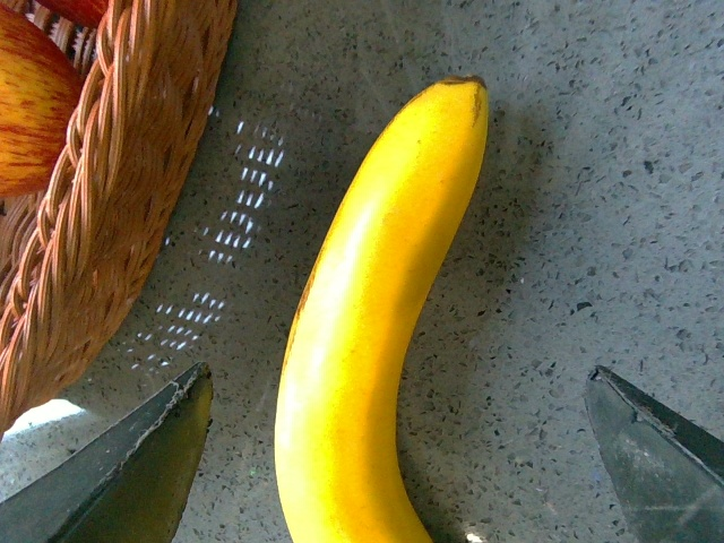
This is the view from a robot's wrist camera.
[INFO] sensor-to-brown woven wicker basket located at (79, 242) distance (mm): 127
[INFO] the brown woven wicker basket lateral position vs fingertips (mm; positive means right): -88
